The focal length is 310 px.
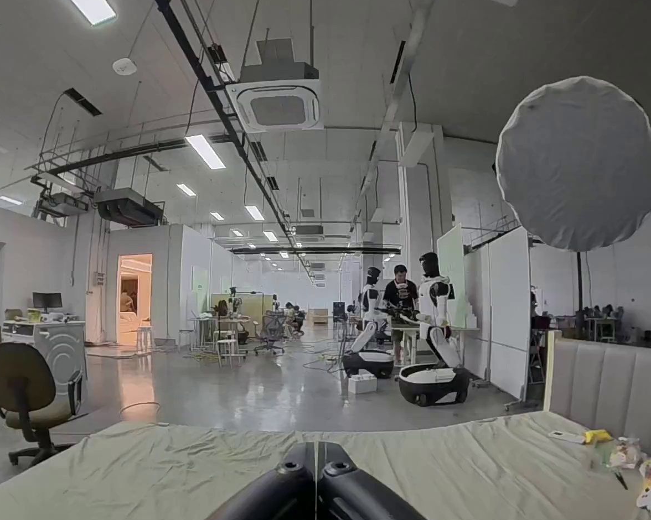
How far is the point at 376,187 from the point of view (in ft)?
26.351

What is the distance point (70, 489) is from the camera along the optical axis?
49.2 centimetres

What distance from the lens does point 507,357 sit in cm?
295.5

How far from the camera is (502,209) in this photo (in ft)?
24.849

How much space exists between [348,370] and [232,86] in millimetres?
3768

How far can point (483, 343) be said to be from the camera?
3.639 metres

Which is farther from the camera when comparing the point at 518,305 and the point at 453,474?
the point at 518,305

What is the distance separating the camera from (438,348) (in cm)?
303.3

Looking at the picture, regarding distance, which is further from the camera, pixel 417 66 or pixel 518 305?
pixel 417 66

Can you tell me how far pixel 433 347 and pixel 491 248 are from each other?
1501mm

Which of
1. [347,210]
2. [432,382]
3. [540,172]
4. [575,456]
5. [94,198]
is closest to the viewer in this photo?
[575,456]

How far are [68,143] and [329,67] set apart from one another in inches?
256.74

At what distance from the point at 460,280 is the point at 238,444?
3796 mm

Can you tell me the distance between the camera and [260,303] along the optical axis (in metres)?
7.039

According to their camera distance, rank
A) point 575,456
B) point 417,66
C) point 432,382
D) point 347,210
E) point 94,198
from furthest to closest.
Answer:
point 347,210 → point 94,198 → point 417,66 → point 432,382 → point 575,456

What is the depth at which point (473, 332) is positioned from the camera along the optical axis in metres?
3.998

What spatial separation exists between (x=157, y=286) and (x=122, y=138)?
12.165 feet

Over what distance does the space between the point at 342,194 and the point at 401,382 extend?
6538mm

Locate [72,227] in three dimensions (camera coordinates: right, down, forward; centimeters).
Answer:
(-620.0, -105.1, 616.9)

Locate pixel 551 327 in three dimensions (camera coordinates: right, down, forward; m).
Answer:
(3.117, 0.806, 3.568)

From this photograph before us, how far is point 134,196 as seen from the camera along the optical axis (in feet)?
20.146

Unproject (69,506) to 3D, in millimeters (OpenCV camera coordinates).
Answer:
(-631, 570, 423)

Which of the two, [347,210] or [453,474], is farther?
[347,210]
